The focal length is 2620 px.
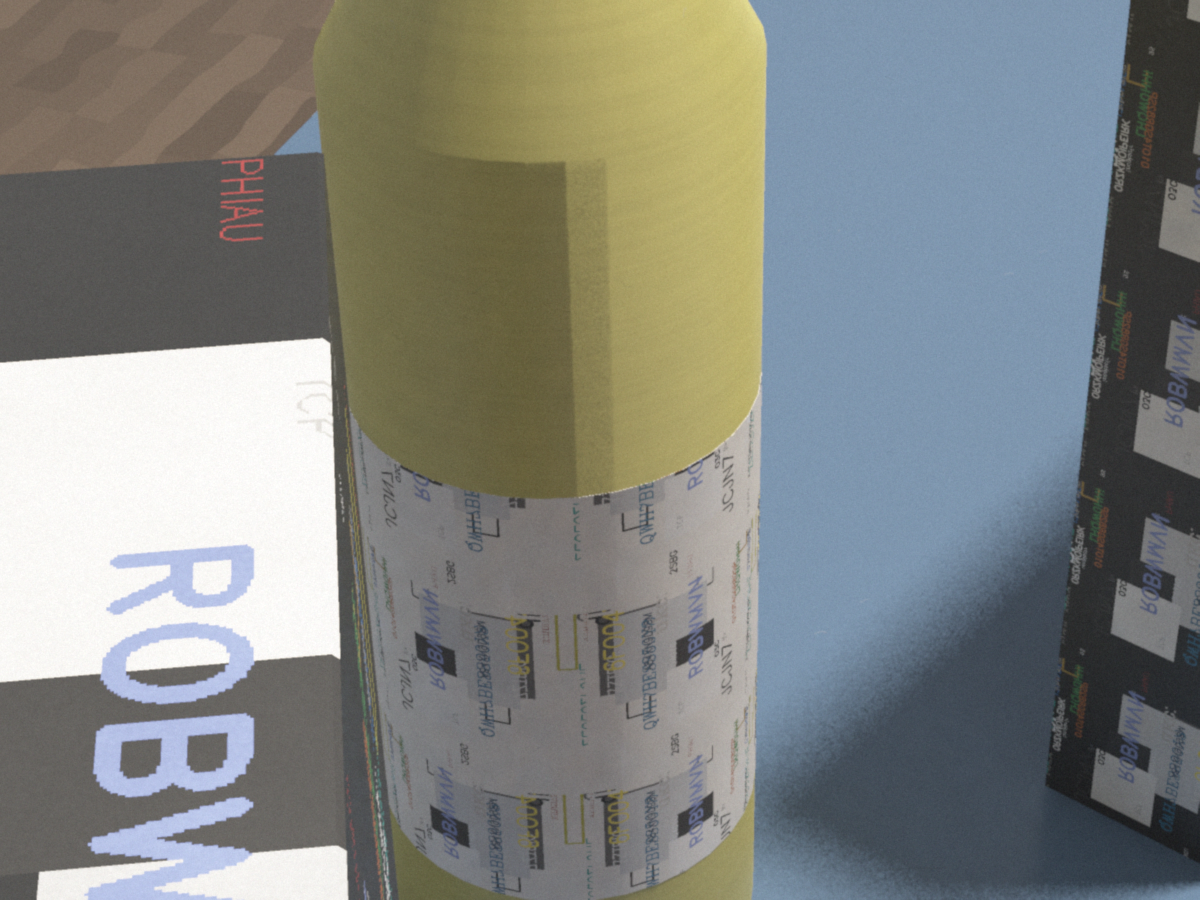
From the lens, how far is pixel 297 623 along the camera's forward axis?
0.273 metres

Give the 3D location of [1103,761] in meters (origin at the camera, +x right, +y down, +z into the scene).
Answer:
(0.125, 0.077, 0.652)

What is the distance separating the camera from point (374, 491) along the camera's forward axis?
0.546 m

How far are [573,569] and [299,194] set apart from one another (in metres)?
0.202

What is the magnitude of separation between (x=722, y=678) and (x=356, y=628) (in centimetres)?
25.1

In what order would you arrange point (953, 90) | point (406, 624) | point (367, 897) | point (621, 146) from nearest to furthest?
point (367, 897), point (621, 146), point (406, 624), point (953, 90)

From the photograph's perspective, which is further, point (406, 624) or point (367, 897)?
point (406, 624)

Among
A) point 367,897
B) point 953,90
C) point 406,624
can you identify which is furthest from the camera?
point 953,90

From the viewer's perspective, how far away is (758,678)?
0.707m

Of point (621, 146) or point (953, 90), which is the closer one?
point (621, 146)

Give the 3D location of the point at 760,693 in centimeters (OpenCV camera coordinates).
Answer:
(4.3, 6.5, 70.3)

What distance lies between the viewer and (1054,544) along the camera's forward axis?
2.460 ft

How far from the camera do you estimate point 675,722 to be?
56.7 centimetres

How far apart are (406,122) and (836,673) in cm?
27.7

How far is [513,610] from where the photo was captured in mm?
539

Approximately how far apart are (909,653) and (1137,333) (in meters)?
0.162

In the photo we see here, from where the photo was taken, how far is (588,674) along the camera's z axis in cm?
54.9

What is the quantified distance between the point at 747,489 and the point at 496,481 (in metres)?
0.061

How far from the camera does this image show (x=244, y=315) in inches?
12.57

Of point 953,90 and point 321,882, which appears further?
point 953,90

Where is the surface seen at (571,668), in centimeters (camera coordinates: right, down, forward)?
(-0.6, 4.6, 54.8)

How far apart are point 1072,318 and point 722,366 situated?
13.53 inches

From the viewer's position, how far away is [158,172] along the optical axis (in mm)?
347
